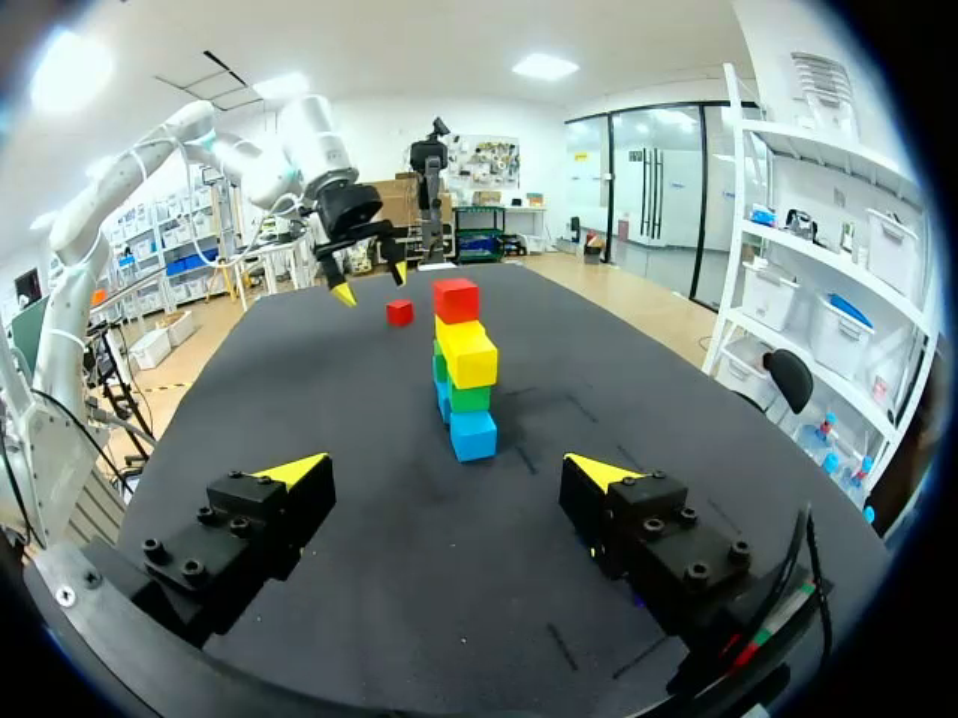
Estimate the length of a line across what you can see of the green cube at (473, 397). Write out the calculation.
Actual span ≈ 3.1 cm
Opposite edges: (451, 397), (490, 397)
Span in pixels = 490 - 451 = 39 px
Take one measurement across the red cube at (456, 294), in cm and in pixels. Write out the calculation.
Actual span ≈ 3.6 cm
Opposite edges: (455, 278), (458, 322)
Span in pixels = sqrt((458 - 455)^2 + (322 - 278)^2) = 44 px
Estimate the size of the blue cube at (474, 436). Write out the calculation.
Actual span ≈ 3.4 cm
Opposite edges: (451, 436), (496, 436)
Span in pixels = 496 - 451 = 45 px
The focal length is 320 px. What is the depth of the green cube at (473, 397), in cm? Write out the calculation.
Depth = focal length * actual span / span in pixels = 320 * 3.1 / 39 = 25.4 cm
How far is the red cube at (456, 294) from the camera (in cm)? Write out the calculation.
Depth = focal length * actual span / span in pixels = 320 * 3.6 / 44 = 26.2 cm
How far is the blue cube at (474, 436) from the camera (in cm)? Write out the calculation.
Depth = focal length * actual span / span in pixels = 320 * 3.4 / 45 = 24.2 cm
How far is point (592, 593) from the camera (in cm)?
13.2
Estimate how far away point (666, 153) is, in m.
2.586
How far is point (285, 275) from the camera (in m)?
3.503
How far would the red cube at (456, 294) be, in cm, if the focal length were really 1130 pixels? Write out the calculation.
Depth = focal length * actual span / span in pixels = 1130 * 3.6 / 44 = 92.5 cm
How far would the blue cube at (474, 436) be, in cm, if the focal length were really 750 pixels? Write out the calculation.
Depth = focal length * actual span / span in pixels = 750 * 3.4 / 45 = 56.7 cm
